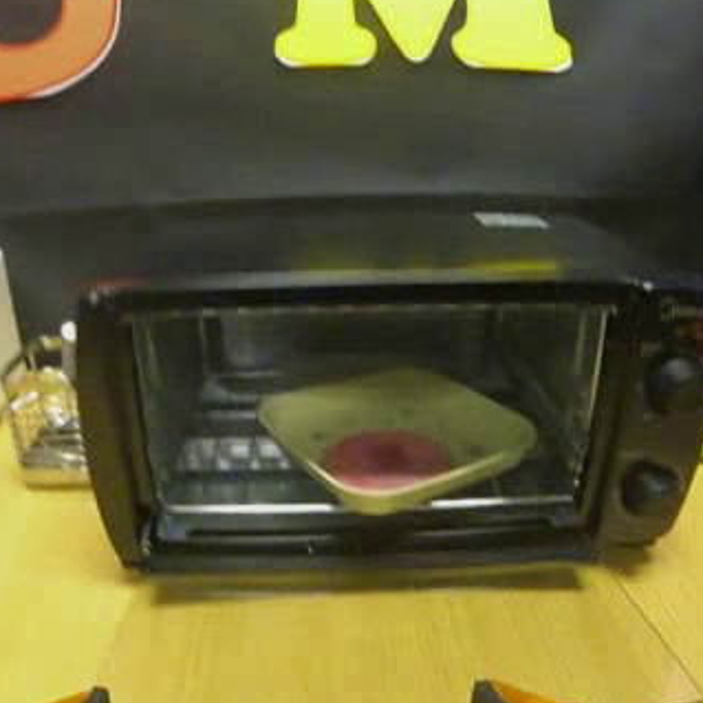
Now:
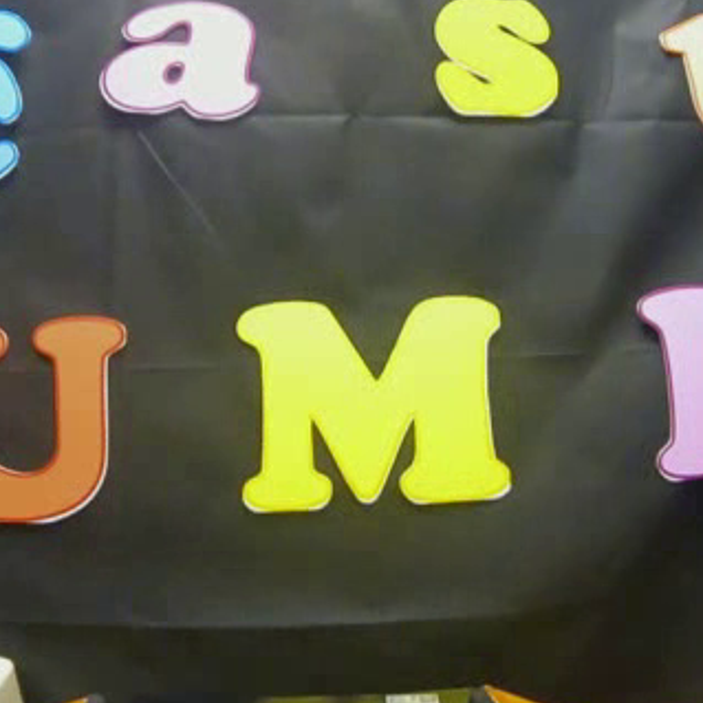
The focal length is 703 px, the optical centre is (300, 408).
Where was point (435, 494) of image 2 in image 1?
[491, 58]
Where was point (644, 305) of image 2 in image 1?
out of view
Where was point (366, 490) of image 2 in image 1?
[415, 48]
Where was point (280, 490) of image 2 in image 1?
[317, 43]
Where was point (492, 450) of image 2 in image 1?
[551, 25]
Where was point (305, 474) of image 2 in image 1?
[345, 28]
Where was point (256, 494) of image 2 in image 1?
[290, 47]
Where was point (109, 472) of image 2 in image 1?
[120, 33]
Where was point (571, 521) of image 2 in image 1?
[640, 107]
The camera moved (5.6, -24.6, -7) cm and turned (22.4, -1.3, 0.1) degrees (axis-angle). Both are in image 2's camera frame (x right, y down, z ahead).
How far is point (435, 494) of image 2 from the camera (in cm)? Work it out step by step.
In image 1: (491, 58)
Lens distortion: too large to triangulate
Estimated depth ≈ 81.5 cm
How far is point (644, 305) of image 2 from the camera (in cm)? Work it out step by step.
In image 1: out of view, so can't triangulate
Estimated depth ≈ 83.0 cm
